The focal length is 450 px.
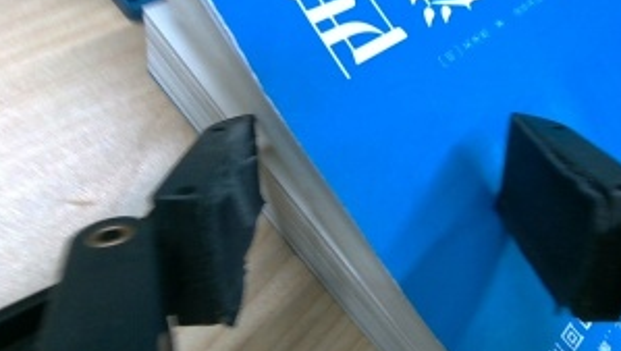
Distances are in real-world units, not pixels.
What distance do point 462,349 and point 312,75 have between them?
66 mm

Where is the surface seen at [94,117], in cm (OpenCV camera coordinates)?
(-5.9, -1.6, 13.0)

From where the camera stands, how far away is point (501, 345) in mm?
95

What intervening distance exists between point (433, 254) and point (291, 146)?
0.039 metres

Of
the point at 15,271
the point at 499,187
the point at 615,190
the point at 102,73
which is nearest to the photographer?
the point at 615,190

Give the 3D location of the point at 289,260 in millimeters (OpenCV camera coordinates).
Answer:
(-5, 23, 126)

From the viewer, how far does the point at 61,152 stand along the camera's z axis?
0.125 m

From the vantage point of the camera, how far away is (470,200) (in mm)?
90

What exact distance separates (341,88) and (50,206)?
0.079 m

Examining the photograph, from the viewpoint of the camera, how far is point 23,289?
112 mm

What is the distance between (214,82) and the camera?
0.104 meters

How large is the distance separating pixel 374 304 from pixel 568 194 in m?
0.052

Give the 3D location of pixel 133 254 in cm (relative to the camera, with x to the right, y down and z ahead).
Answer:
(-2.6, 1.2, 6.9)

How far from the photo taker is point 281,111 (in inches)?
3.61

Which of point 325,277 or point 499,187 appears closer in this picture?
point 499,187

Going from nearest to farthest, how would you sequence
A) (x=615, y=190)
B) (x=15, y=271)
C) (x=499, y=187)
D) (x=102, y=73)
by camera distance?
(x=615, y=190) → (x=499, y=187) → (x=15, y=271) → (x=102, y=73)

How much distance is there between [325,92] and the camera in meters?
0.099

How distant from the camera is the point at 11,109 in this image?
12.7cm

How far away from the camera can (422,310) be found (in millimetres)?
93

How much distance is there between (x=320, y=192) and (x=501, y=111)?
0.054 metres

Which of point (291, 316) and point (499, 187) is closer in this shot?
point (499, 187)

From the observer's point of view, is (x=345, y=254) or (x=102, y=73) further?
(x=102, y=73)

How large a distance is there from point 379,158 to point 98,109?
82 millimetres
